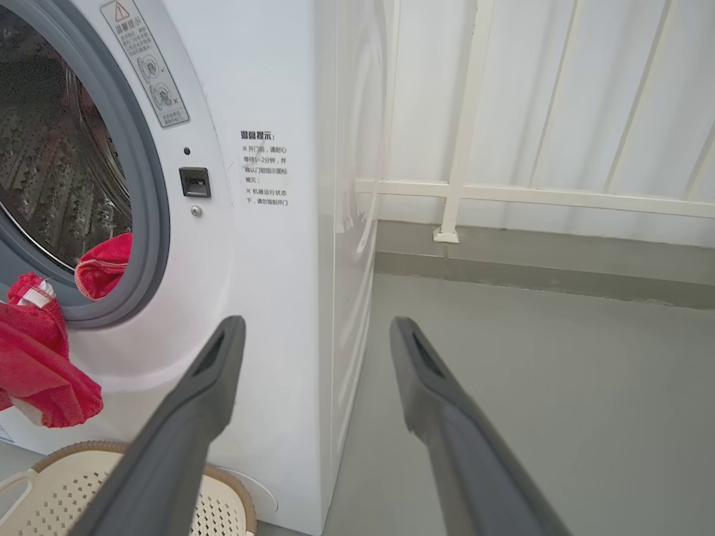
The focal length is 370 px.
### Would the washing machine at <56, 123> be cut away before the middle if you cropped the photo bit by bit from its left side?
Yes

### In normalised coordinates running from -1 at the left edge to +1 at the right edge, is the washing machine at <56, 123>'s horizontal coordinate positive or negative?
Negative

